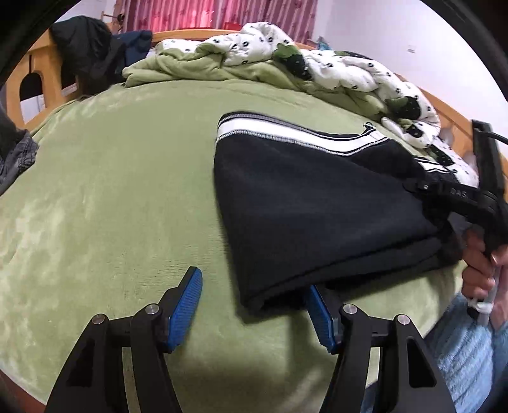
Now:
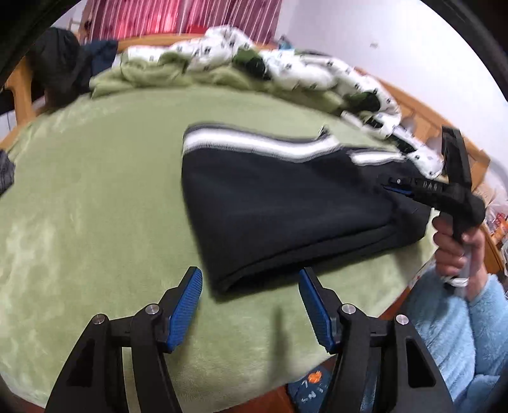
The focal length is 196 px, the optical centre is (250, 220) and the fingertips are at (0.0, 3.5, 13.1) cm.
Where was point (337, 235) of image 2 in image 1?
[385, 245]
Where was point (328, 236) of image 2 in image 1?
[375, 245]
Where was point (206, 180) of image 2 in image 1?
[241, 171]
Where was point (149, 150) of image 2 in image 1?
[180, 137]
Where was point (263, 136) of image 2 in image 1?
[304, 129]
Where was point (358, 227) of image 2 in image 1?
[404, 237]
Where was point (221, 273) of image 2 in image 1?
[256, 284]
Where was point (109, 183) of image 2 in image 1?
[132, 170]
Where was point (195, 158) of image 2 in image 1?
[230, 145]
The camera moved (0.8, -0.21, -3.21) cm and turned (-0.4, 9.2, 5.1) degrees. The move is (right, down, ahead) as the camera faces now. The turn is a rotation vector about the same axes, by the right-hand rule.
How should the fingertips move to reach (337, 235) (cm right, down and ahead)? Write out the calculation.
In image 1: (385, 245)
Lens distortion: too large to triangulate
Depth by eye ≈ 18.4 cm
Right of the camera ≈ 8.8 cm
Down from the camera ≈ 1.5 cm
From the fingertips = (right, down, depth) - fingertips = (8.8, 1.5, 18.4) - (0.0, 3.5, 13.1) = (8.8, -2.0, 5.3) cm
Is that point where the fingertips would close? no
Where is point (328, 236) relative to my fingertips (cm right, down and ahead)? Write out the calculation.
In image 1: (375, 245)
Lens distortion: too large to triangulate
Depth by eye ≈ 17.9 cm
Right of the camera ≈ 7.6 cm
Down from the camera ≈ 1.6 cm
From the fingertips = (right, down, depth) - fingertips = (7.6, 1.6, 17.9) - (0.0, 3.5, 13.1) = (7.6, -1.9, 4.8) cm
Is that point where the fingertips would close? no
